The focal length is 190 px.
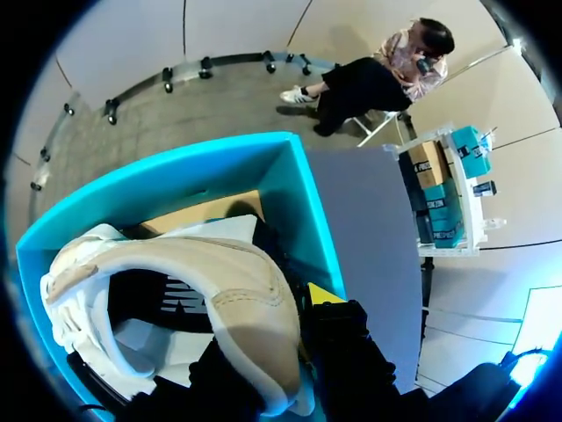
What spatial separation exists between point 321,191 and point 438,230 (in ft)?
3.819

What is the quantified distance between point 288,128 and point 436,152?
102.5 cm

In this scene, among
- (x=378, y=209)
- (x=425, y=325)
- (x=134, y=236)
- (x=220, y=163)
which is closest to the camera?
(x=220, y=163)

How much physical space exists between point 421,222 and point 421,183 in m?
0.298

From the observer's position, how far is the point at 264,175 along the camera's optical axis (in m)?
0.184

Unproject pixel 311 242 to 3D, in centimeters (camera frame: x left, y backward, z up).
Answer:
(-1.2, -12.8, -1.8)

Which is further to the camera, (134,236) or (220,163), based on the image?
(134,236)

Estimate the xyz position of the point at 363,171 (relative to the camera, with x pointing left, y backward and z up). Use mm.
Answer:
(-129, -322, 83)

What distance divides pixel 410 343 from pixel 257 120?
1344 mm

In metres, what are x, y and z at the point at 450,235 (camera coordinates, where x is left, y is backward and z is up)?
(-1.023, -0.885, -0.124)

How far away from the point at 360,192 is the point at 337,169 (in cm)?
5.9

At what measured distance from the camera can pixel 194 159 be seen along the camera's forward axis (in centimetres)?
10.0

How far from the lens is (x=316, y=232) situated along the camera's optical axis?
11.7 cm

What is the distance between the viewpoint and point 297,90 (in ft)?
3.153

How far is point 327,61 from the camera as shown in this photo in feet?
4.354

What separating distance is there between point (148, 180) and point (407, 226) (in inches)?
17.09

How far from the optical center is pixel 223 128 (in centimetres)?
100.4

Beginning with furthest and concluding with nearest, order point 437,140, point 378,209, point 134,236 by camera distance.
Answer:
point 437,140 > point 378,209 > point 134,236

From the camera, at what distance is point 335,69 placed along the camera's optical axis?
0.824m

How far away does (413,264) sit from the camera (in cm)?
34.6

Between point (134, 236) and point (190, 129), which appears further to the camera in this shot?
point (190, 129)

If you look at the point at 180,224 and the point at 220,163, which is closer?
the point at 220,163

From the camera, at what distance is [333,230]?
0.285m
